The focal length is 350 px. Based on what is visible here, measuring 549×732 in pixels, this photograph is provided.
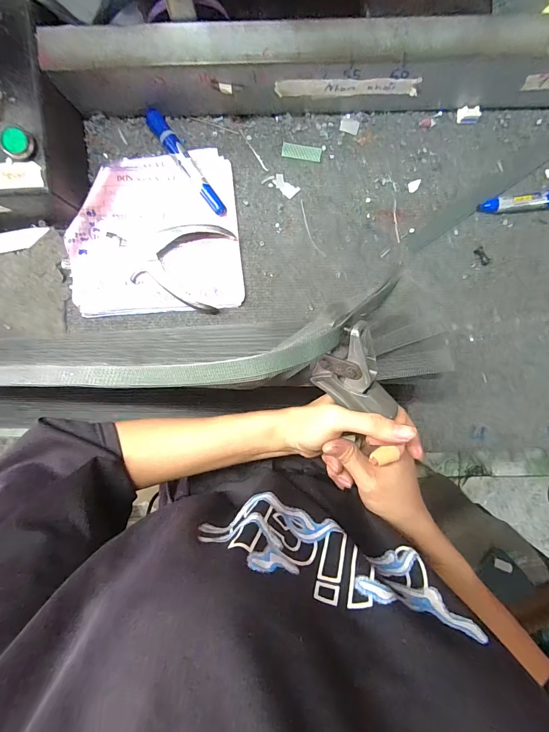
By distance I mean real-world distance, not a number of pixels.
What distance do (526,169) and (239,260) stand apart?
1.215 feet

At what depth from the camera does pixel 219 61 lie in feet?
1.10

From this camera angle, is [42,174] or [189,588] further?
[42,174]

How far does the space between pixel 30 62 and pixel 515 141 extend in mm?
537

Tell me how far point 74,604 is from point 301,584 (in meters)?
0.13

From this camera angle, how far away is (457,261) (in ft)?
1.41

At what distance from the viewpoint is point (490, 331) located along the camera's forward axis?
0.44 meters

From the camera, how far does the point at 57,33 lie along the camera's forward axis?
33.4cm

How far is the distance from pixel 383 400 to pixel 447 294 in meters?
0.24

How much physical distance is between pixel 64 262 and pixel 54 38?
21.4cm

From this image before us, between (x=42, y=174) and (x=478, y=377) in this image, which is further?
(x=478, y=377)

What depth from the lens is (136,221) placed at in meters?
0.41

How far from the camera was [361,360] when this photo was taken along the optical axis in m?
0.25

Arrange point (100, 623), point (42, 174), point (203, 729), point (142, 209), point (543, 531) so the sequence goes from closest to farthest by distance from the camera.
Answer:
point (203, 729) → point (100, 623) → point (42, 174) → point (142, 209) → point (543, 531)

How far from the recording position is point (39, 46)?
13.27 inches

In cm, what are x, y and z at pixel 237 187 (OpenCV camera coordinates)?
(-4.5, -21.7, 41.9)

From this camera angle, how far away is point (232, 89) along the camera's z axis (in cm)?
36.5

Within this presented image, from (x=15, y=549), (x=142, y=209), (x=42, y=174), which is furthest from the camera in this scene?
(x=142, y=209)

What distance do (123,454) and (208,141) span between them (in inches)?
14.58

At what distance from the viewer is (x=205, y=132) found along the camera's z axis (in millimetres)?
416

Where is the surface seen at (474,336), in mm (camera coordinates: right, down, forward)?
(253, -37, 437)

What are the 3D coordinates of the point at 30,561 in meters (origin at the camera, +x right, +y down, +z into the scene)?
(-0.146, 0.117, 0.206)

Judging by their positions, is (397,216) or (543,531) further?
(543,531)
